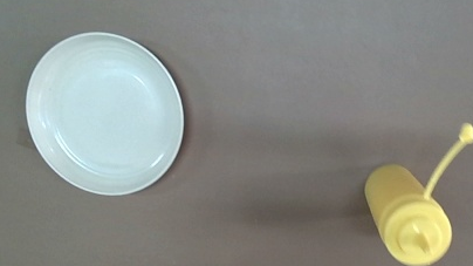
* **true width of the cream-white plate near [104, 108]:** 19.7 centimeters
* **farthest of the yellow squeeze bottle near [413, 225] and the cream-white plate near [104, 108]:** The cream-white plate
